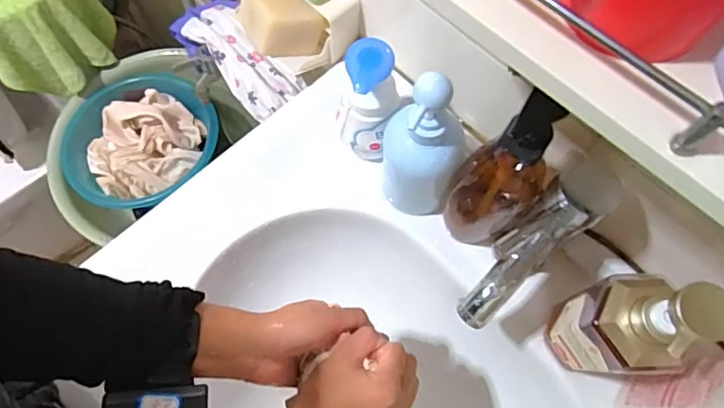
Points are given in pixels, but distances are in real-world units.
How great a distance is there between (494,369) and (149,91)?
0.669 metres

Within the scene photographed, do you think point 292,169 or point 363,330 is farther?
point 292,169

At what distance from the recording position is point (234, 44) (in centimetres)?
73.4

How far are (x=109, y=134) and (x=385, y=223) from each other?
532mm

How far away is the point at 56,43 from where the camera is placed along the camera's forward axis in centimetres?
83.0

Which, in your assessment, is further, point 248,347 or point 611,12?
point 248,347

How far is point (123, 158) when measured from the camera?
87.1 centimetres

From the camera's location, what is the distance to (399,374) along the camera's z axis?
43.5 cm

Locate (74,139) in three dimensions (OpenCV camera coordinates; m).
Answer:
(-0.468, -0.106, 0.873)

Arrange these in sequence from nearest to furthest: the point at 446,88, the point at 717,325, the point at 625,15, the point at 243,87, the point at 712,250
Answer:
the point at 625,15 → the point at 717,325 → the point at 446,88 → the point at 712,250 → the point at 243,87

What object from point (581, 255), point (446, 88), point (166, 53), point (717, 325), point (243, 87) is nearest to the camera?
point (717, 325)

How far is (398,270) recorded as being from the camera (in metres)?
0.640

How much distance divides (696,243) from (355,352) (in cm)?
30.9

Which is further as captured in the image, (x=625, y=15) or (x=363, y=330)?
(x=363, y=330)

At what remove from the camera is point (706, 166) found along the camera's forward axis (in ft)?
0.832

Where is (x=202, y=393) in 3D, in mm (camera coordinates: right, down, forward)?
(-116, 137, 390)

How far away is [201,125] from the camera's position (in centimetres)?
87.3

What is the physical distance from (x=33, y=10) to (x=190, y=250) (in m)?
0.495

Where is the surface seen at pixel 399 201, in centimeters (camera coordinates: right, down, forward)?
(4.0, -0.3, 56.9)

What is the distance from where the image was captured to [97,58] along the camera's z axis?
889 millimetres

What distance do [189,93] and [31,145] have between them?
1.382 feet

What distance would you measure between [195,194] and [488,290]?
319mm

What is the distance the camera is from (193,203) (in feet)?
1.872
